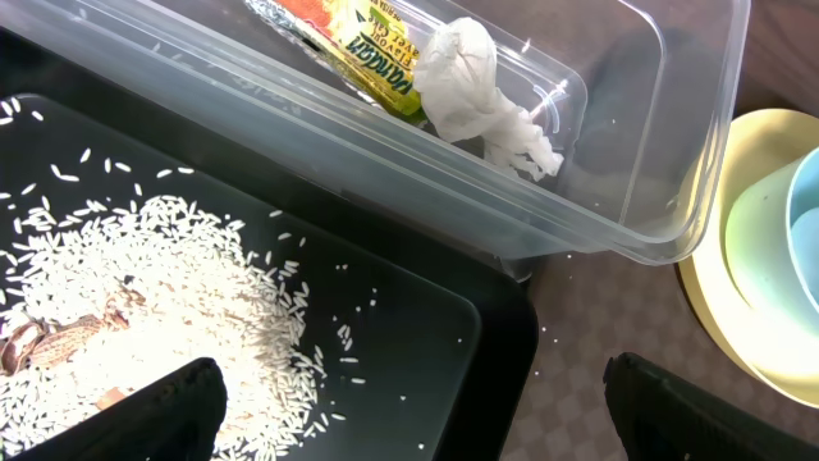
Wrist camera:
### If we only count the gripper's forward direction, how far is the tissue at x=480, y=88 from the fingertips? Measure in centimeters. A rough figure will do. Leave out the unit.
12

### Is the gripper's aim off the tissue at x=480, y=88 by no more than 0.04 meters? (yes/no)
no

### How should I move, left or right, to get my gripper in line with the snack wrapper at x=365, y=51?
left

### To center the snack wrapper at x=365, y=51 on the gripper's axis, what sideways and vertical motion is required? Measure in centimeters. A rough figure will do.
left 2, up 6

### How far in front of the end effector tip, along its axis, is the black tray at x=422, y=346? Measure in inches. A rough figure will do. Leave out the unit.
4

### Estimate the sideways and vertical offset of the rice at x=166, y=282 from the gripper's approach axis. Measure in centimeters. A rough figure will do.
left 11, down 3

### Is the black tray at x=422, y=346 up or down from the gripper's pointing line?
down

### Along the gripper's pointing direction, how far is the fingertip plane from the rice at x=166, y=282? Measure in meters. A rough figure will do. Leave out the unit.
0.09

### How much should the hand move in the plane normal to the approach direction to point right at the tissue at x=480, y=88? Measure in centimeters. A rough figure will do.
right 3, up 5

